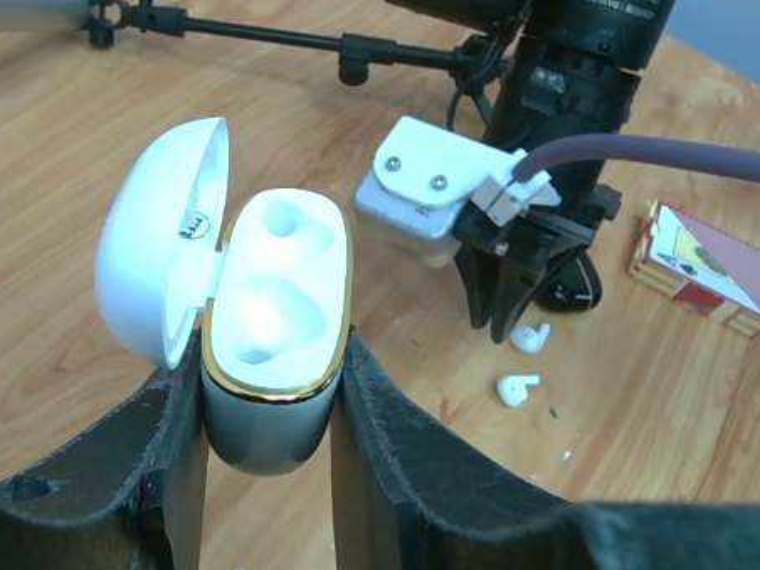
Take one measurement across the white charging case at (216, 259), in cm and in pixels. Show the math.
Actual size ≈ 4.7 cm
Opposite edges: (135, 166), (333, 394)
Size in pixels = √((333 − 135)² + (394 − 166)²) = 302 px
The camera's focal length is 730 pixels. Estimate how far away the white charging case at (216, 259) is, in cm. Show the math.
Depth = focal length × actual size ÷ size in pixels = 730 × 4.7 ÷ 302 = 11.4 cm
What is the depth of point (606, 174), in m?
0.556
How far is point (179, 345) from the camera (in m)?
0.113
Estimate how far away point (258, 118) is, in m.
0.526
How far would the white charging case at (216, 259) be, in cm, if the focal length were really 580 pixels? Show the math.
Depth = focal length × actual size ÷ size in pixels = 580 × 4.7 ÷ 302 = 9.0 cm
